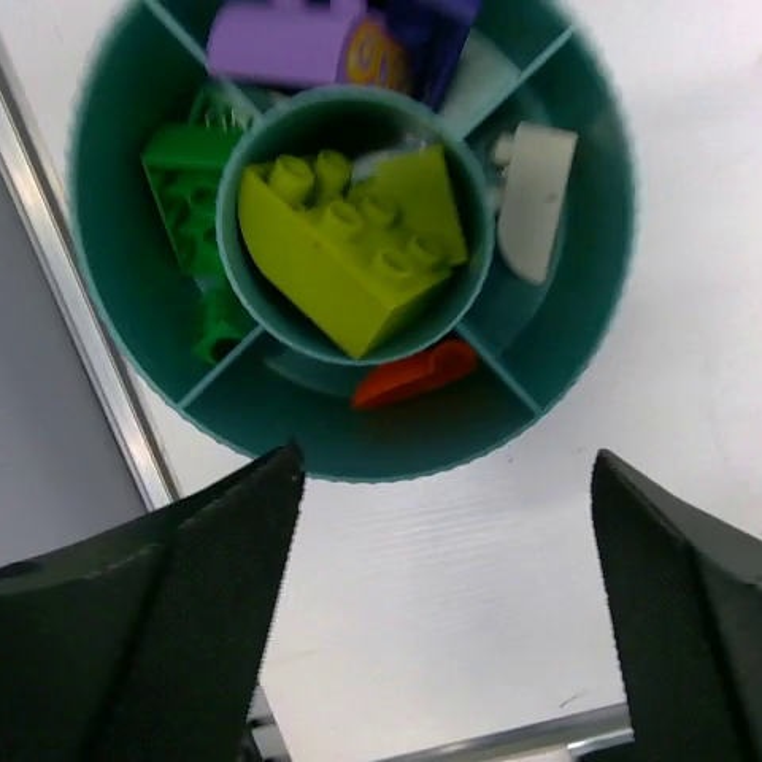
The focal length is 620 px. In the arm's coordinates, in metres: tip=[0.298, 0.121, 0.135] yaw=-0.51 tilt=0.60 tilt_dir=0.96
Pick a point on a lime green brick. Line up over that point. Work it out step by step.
Lime green brick: at (351, 238)
Where the gripper would land: (438, 381)
Offset right in the picture ≈ -0.022 m
Offset up in the picture ≈ 0.051 m
Picture right, in the arm's axes = (cos(yaw), sin(yaw)) = (cos(-0.51), sin(-0.51)) = (0.873, -0.488)
Picture up, in the arm's axes = (-sin(yaw), cos(yaw)) = (0.488, 0.873)
Move = offset right · picture right + offset up · picture up = -0.022 · (0.873, -0.488) + 0.051 · (0.488, 0.873) = (0.006, 0.055) m
Target = tip + move = (0.298, 0.121) + (0.006, 0.055) = (0.304, 0.176) m
Distance to move = √(0.006² + 0.055²) = 0.055 m
Already lined up (within 0.02 m)? 0.055 ≥ 0.02, so no
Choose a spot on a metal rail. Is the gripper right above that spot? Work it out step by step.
Metal rail: at (57, 270)
Where the gripper would land: (438, 381)
Offset right in the picture ≈ -0.166 m
Offset up in the picture ≈ 0.030 m
Picture right, in the arm's axes = (cos(yaw), sin(yaw)) = (cos(-0.51), sin(-0.51)) = (0.873, -0.488)
Picture up, in the arm's axes = (-sin(yaw), cos(yaw)) = (0.488, 0.873)
Move = offset right · picture right + offset up · picture up = -0.166 · (0.873, -0.488) + 0.030 · (0.488, 0.873) = (-0.130, 0.107) m
Target = tip + move = (0.298, 0.121) + (-0.130, 0.107) = (0.168, 0.228) m
Distance to move = √((-0.130)² + 0.107²) = 0.168 m
Lined up (within 0.02 m)? 0.168 ≥ 0.02, so no
